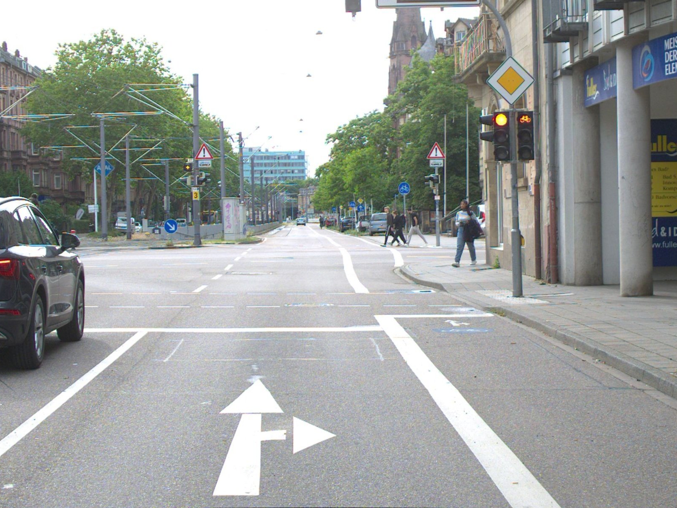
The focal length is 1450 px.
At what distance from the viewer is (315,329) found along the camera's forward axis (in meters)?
17.9

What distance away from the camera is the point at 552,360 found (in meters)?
14.4

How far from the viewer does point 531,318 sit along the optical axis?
19.0 meters

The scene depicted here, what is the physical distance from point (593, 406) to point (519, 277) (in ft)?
56.3

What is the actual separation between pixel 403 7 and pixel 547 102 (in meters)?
4.75

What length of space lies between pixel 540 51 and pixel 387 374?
1646 centimetres

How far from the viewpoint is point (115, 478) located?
8.30m

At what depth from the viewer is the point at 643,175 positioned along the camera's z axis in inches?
880

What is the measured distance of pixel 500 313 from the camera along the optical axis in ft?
66.0

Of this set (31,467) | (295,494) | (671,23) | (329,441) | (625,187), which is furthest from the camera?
(625,187)

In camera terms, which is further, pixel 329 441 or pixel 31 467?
pixel 329 441

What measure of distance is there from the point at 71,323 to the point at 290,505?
7756 mm

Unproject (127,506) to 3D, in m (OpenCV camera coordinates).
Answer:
(-1.10, 1.30, 7.54)

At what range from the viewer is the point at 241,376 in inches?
525

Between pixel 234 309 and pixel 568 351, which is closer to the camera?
pixel 568 351

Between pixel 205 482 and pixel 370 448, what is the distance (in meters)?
1.39

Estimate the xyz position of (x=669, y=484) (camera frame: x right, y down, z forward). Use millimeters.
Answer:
(1847, 1279, 8127)

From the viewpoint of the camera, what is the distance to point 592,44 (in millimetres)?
24516

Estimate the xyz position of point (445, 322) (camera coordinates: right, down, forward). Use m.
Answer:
(1.39, 0.89, 18.82)

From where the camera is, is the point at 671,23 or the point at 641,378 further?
the point at 671,23

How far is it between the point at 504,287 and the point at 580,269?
1414 mm

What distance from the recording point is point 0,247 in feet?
43.3

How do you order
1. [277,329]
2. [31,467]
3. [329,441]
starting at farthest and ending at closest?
[277,329], [329,441], [31,467]
